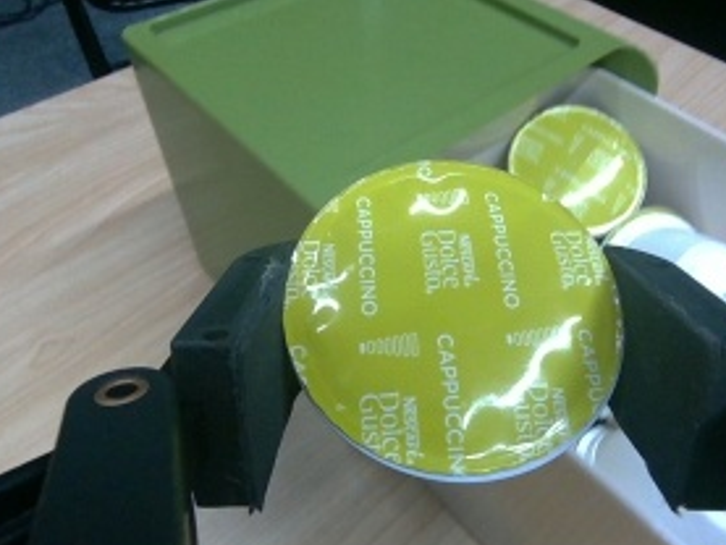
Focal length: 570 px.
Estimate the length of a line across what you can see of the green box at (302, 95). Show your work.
Real size ~ 15.5 cm
Opposite edges: (165, 154), (527, 0)
Size in pixels = sqrt((527 - 165)**2 + (154 - 0)**2) = 393 px
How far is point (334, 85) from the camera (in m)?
0.19
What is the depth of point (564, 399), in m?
0.08
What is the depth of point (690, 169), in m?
0.21
